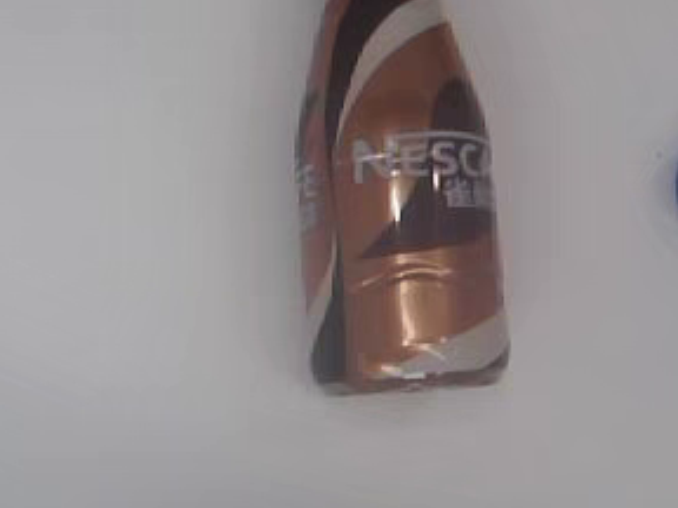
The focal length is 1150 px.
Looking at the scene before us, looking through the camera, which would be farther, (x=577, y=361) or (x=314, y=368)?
(x=577, y=361)

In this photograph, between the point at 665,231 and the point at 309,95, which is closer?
the point at 309,95

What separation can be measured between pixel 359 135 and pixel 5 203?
0.118 meters

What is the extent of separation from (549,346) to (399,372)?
79 mm

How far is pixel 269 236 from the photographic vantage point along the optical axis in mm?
369

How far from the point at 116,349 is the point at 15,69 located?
95mm

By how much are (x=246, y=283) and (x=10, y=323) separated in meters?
0.075

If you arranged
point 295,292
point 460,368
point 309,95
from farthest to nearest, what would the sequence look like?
point 295,292 → point 309,95 → point 460,368

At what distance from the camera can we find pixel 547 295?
0.377m

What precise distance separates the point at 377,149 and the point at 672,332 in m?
0.125

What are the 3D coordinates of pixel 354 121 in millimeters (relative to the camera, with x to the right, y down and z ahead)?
(4, -37, 324)

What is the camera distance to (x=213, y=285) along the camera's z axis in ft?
1.200

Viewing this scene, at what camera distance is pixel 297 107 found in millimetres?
375

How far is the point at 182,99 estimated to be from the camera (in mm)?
371

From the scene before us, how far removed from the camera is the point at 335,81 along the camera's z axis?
331 millimetres

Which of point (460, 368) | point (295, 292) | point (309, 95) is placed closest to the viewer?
point (460, 368)

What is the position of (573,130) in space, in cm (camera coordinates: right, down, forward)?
(7.5, -3.9, 38.4)

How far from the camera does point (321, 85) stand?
0.336m

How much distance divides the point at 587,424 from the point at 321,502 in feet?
0.290

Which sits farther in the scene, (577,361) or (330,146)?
(577,361)

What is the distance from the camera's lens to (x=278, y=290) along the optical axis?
368 millimetres

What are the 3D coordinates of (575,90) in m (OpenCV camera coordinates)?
(0.076, -0.052, 0.386)

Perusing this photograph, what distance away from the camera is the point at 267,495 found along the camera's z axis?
0.360 m
